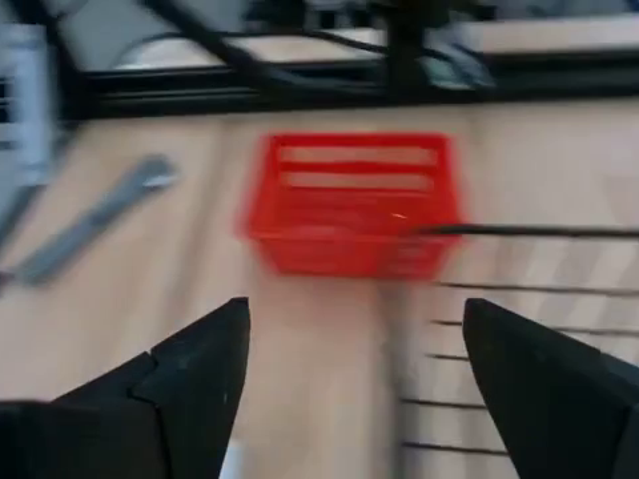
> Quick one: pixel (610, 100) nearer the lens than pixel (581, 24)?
Yes
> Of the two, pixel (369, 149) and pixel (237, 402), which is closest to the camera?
pixel (237, 402)
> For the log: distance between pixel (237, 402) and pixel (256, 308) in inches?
8.6
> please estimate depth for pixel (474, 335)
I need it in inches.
3.9
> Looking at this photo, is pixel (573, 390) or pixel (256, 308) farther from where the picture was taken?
pixel (256, 308)
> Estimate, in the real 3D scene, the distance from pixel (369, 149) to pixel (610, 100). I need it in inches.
11.1
